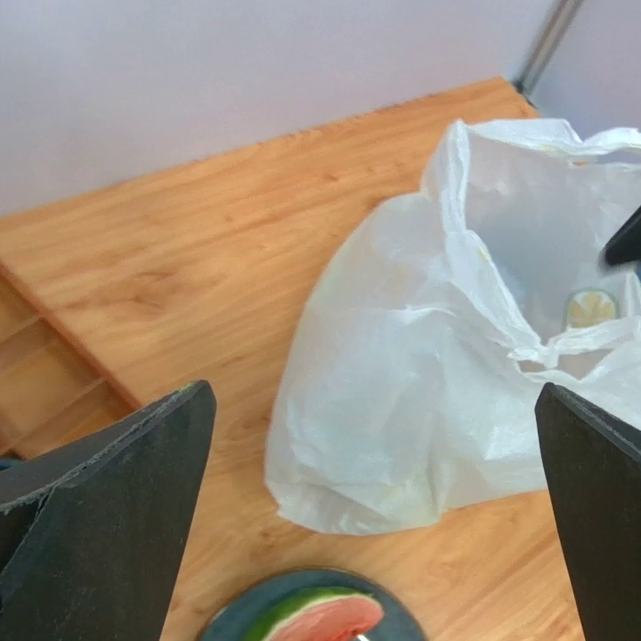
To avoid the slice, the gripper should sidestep right.
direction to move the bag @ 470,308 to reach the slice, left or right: left
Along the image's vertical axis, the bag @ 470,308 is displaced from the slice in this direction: up.
